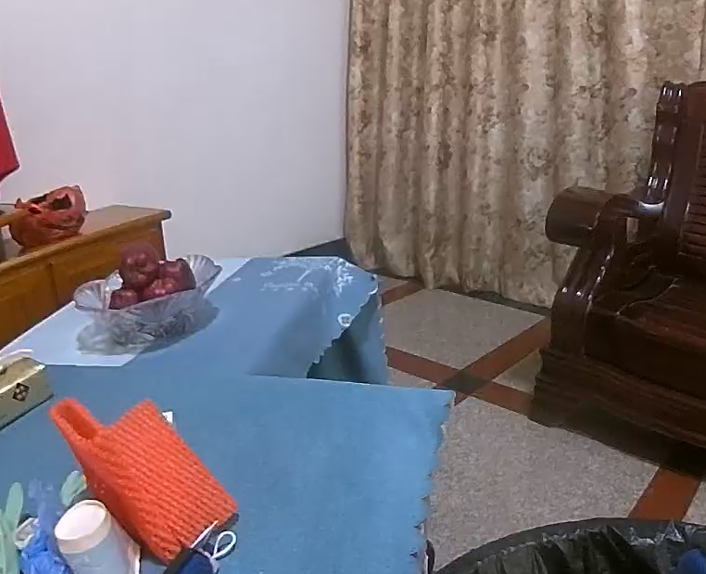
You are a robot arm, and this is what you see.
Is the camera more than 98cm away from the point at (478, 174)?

yes

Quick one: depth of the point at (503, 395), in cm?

roughly 163.2cm

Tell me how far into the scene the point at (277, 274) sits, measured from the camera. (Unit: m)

roughly 1.202m

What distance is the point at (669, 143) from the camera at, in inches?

roughly 62.9in

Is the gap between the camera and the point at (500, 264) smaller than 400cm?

yes

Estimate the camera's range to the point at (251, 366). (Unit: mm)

roughly 801mm

